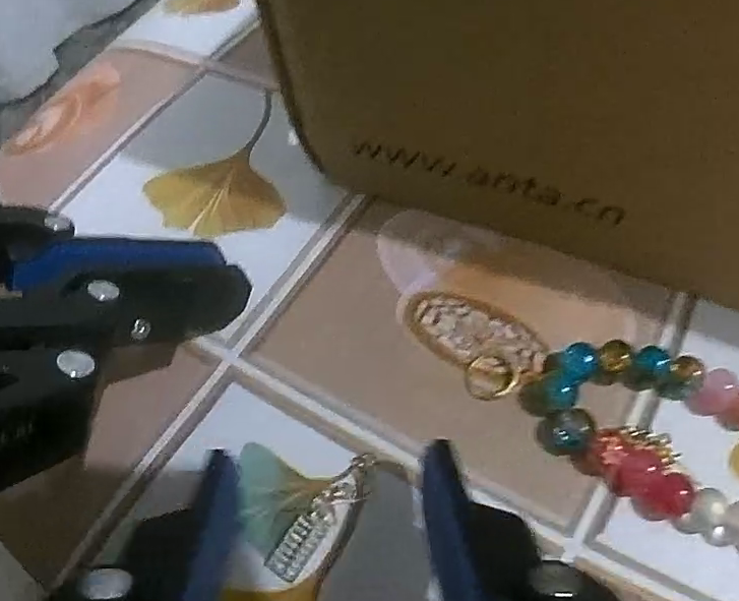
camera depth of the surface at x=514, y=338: 0.154 m.
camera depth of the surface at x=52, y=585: 0.127 m.
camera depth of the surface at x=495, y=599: 0.077 m.
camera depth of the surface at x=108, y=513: 0.137 m.
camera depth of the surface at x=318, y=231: 0.180 m.
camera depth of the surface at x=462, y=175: 0.160 m.
